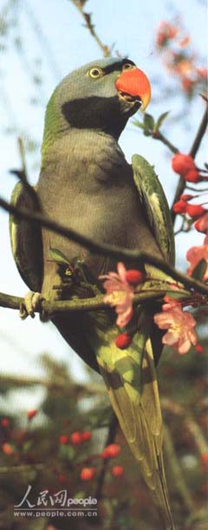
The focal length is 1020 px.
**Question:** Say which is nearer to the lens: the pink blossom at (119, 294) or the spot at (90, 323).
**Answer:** It looks like the pink blossom at (119, 294) is nearer.

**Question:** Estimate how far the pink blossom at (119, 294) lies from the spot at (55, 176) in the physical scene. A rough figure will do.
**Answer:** Approximately 0.28 m.

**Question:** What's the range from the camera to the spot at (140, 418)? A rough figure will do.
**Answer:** About 0.90 m.

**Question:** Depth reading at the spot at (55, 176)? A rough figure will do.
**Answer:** Approximately 0.97 m.

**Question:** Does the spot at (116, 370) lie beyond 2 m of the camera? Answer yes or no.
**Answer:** No

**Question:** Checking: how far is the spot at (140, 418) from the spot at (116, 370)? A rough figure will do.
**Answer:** The distance is about 0.05 m.

